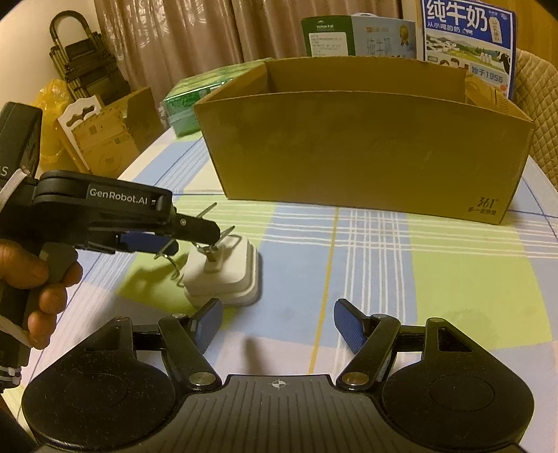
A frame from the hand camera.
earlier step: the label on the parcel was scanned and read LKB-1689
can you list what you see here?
there's a big brown box, a pale rounded block with metal pieces, a black gripper-like tool, a hand, some other boxes, a striped tabletop and a curtain.
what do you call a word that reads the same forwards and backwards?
it's called a palindrome.
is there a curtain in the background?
yes, there's a brownish curtain hanging behind the table.
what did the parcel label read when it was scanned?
the parcel label read LKB-1689.
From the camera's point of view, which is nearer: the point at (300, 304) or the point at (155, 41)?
The point at (300, 304)
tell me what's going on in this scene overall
a black hand or glove at the left holds a dark tool near a pale block with metal pieces on a table with green and grey stripes. a large brown box sits toward the back, with more boxes and a curtain behind it. black gripper parts show along the bottom edge.
